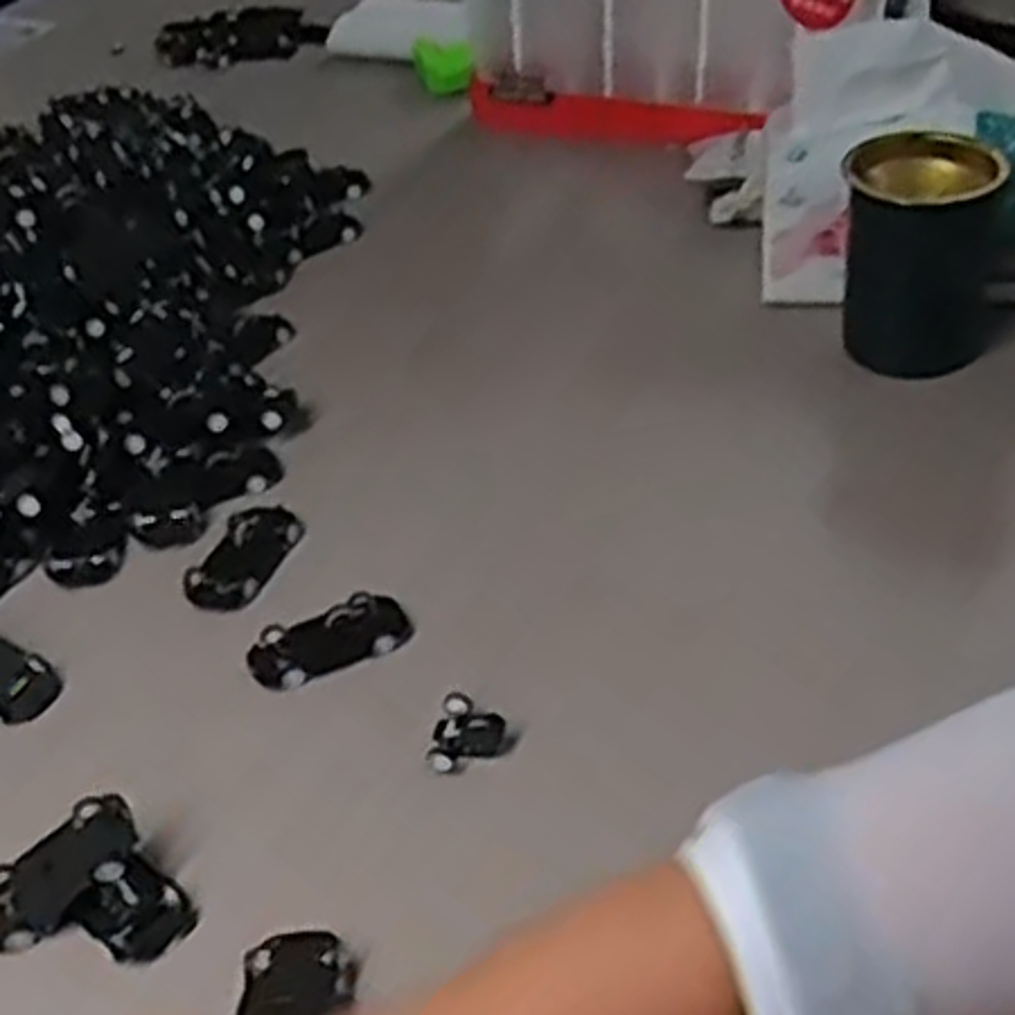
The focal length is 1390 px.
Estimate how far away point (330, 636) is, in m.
0.570
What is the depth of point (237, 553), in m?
0.617
